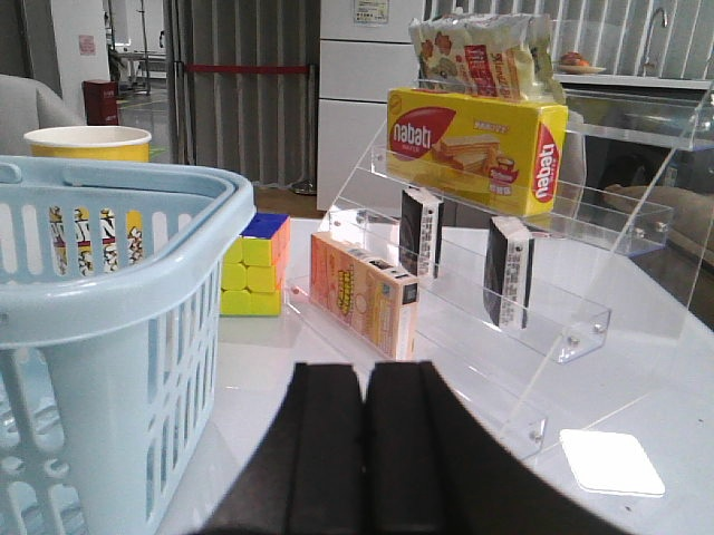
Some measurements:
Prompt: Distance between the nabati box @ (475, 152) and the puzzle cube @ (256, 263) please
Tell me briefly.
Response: Approximately 0.239 metres.

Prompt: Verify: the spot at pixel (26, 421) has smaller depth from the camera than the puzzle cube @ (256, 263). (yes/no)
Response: yes

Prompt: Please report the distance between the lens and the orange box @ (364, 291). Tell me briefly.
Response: Around 0.510 metres.

